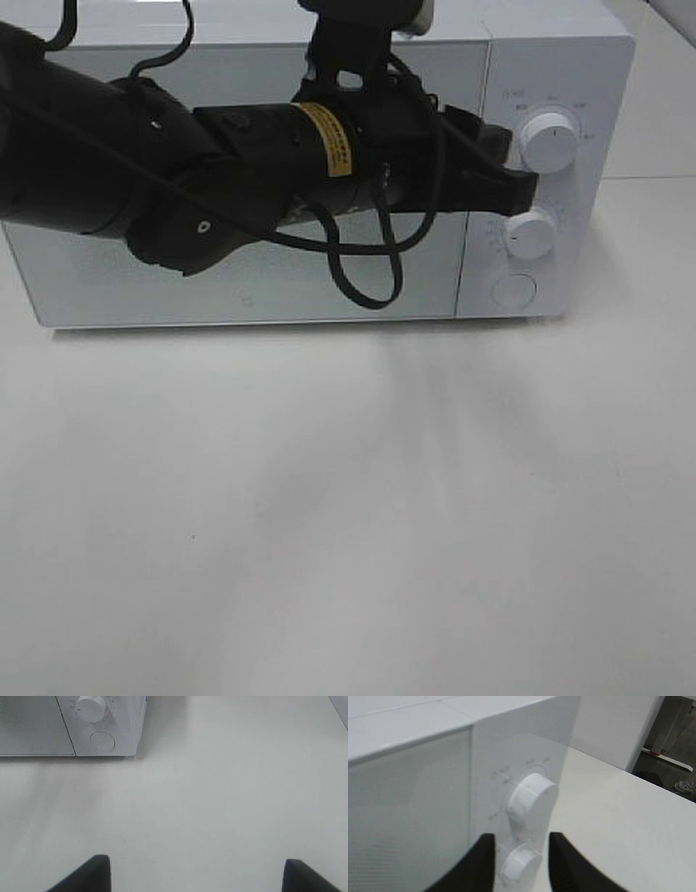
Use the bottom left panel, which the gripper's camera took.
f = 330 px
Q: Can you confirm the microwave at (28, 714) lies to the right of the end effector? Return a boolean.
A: False
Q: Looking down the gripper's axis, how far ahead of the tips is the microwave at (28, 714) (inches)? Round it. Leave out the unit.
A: 15
